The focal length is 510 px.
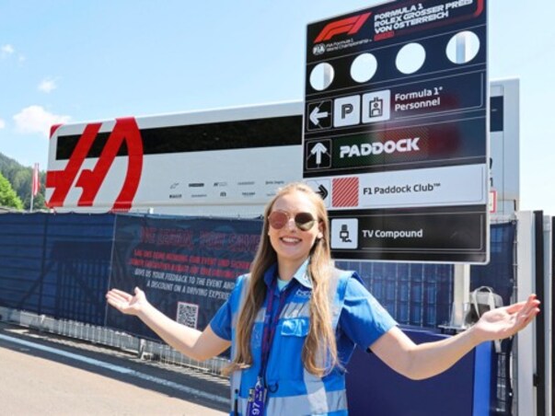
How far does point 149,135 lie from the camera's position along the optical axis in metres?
10.5

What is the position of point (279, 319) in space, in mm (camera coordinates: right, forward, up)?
(7, 1784, -392)

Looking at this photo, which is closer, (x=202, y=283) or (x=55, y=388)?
(x=55, y=388)

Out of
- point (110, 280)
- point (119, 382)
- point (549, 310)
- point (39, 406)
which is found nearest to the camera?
point (549, 310)

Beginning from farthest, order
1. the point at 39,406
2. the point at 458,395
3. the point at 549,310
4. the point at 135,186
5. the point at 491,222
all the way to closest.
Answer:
the point at 135,186
the point at 39,406
the point at 491,222
the point at 549,310
the point at 458,395

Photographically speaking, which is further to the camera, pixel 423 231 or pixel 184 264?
pixel 184 264

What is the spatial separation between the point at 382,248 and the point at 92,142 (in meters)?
9.20

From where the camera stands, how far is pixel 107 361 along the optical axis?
702 centimetres

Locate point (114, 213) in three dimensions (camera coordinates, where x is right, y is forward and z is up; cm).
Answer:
(-251, 794, -8)

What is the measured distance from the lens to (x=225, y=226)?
21.9ft

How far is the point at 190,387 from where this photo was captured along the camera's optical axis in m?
6.00

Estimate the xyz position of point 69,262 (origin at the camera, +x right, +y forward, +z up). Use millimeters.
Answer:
(-3385, 8401, -892)

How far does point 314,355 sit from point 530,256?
2.09 m

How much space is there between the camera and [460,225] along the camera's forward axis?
325 cm

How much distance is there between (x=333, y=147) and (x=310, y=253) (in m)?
2.11

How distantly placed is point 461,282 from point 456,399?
3.55 feet

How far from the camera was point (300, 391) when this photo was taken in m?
1.67

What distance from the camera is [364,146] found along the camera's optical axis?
3751 millimetres

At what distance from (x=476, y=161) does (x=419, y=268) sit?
1.37 m

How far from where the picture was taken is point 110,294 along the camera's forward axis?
2371 mm

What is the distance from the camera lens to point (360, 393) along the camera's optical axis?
2510 mm

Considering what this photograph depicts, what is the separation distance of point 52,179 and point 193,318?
6.88m

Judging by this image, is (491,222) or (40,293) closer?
(491,222)
